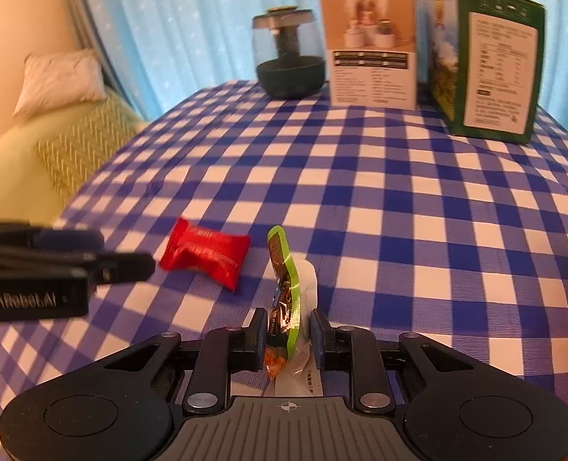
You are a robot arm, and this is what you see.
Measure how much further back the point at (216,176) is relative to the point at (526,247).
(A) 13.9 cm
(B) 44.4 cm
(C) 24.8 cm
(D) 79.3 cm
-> A
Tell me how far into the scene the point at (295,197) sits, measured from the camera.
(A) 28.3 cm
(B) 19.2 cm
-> A
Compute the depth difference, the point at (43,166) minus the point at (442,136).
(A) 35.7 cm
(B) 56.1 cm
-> B
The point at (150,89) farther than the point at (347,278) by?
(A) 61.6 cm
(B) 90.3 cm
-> B
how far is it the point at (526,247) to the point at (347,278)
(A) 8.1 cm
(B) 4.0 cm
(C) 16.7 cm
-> C
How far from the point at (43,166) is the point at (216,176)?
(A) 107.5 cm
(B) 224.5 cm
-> A
